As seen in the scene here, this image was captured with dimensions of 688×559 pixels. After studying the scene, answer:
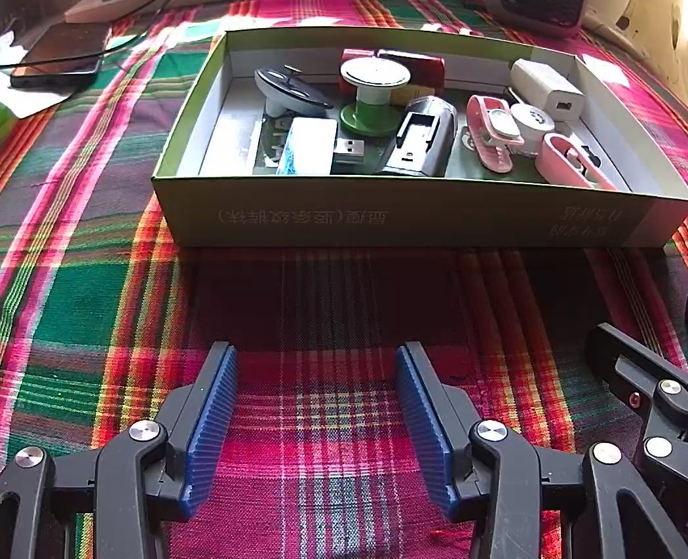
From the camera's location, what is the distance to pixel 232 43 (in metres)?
0.213

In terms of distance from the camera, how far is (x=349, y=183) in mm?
128

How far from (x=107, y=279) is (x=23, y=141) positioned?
0.164 meters

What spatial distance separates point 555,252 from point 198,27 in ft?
1.114

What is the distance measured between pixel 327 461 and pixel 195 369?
0.052 metres

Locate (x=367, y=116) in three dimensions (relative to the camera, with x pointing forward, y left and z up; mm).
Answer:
(194, -13, 83)

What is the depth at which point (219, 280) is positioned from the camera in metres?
0.145

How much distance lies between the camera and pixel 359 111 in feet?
0.638

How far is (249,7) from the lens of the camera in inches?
13.07

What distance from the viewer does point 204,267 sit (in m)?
0.148

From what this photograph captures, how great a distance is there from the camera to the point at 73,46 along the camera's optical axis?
0.826ft

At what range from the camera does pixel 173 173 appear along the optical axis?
0.461ft

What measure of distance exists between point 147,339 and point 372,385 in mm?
79

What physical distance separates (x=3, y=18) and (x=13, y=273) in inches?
20.05

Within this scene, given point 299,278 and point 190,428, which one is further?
point 299,278

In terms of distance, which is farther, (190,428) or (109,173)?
(109,173)

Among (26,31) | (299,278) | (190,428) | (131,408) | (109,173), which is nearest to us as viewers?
(190,428)

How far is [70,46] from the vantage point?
251 mm

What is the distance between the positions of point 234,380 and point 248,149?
0.392 feet

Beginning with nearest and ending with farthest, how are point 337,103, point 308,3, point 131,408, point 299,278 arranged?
point 131,408 < point 299,278 < point 337,103 < point 308,3

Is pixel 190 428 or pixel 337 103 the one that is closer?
pixel 190 428

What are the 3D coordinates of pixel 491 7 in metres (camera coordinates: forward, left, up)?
(0.341, -0.166, 0.286)

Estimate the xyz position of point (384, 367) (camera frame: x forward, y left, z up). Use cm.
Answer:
(13.0, -1.4, -2.9)
